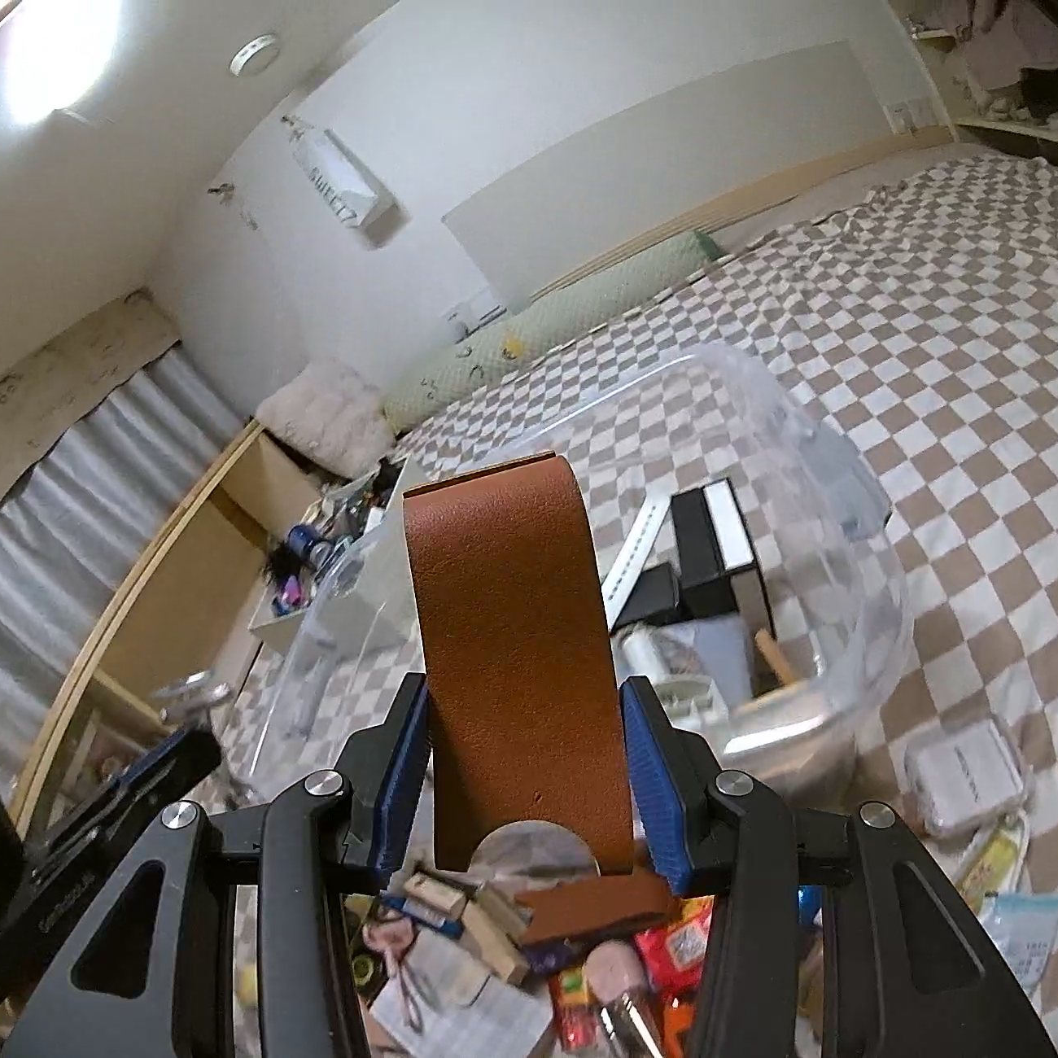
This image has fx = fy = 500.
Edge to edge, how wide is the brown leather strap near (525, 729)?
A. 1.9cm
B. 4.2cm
B.

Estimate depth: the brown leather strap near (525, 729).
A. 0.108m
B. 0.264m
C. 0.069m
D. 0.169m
A.

